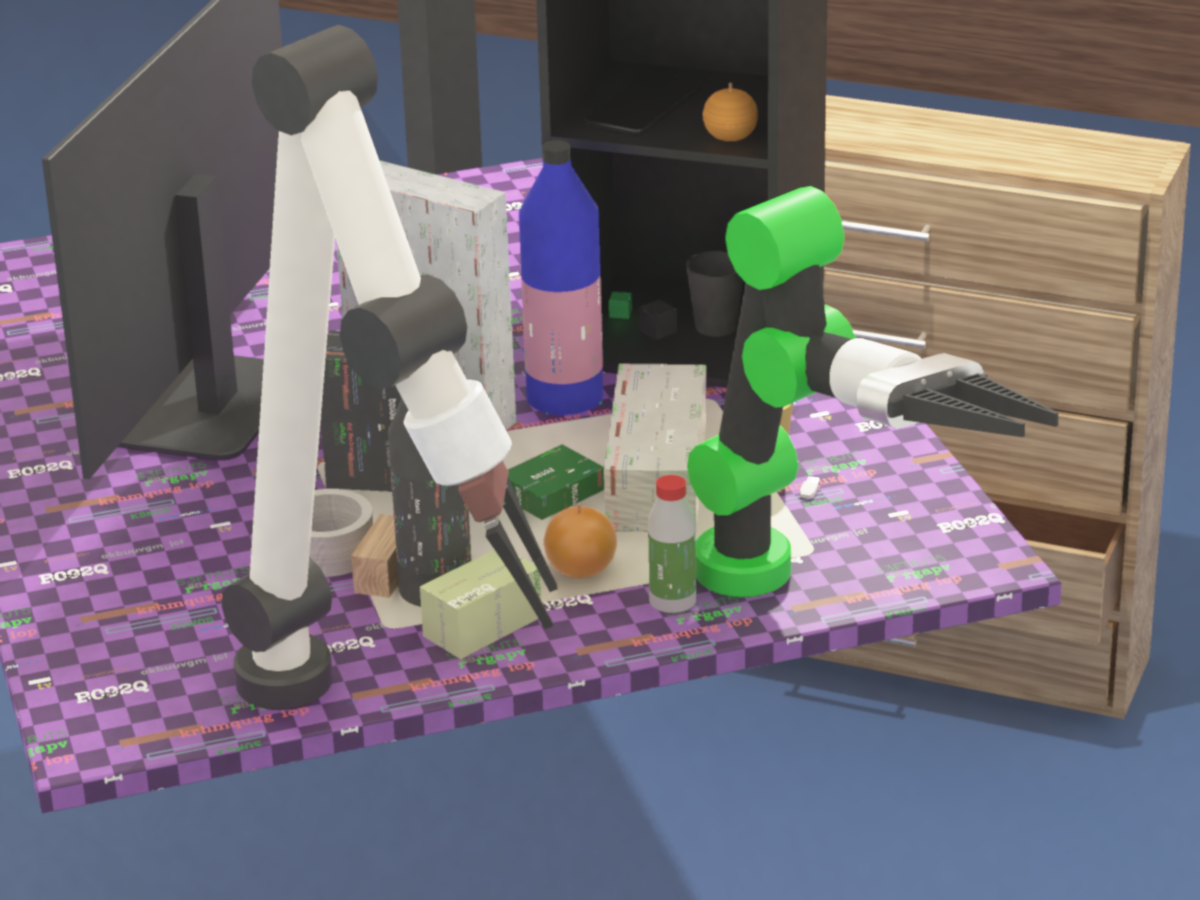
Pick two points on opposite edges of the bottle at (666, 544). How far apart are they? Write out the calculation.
Real size ≈ 4.7 cm
Edges: (648, 544), (695, 544)
Apparent size = 695 - 648 = 47 px
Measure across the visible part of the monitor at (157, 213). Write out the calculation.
Real size ≈ 45.6 cm
Edges: (150, 451), (163, 45)
Apparent size = sqrt((163 - 150)^2 + (451 - 45)^2) = 406 px
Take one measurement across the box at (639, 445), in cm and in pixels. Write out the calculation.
Real size ≈ 8.7 cm
Edges: (608, 443), (690, 450)
Apparent size = sqrt((690 - 608)^2 + (450 - 443)^2) = 82 px
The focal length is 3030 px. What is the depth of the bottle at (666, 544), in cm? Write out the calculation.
Distance = focal length * real size / apparent size = 3030 * 4.7 / 47 = 303.0 cm
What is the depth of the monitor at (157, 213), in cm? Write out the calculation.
Distance = focal length * real size / apparent size = 3030 * 45.6 / 406 = 340.3 cm
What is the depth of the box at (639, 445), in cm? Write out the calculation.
Distance = focal length * real size / apparent size = 3030 * 8.7 / 82 = 321.5 cm
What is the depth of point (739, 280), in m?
3.51
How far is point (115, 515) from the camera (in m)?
3.25
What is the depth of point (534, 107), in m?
6.46
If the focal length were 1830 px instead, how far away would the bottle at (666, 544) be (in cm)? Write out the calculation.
Distance = focal length * real size / apparent size = 1830 * 4.7 / 47 = 183.0 cm
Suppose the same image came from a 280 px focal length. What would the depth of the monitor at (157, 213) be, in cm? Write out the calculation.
Distance = focal length * real size / apparent size = 280 * 45.6 / 406 = 31.4 cm
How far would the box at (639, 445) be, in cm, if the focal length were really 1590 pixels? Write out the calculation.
Distance = focal length * real size / apparent size = 1590 * 8.7 / 82 = 168.7 cm
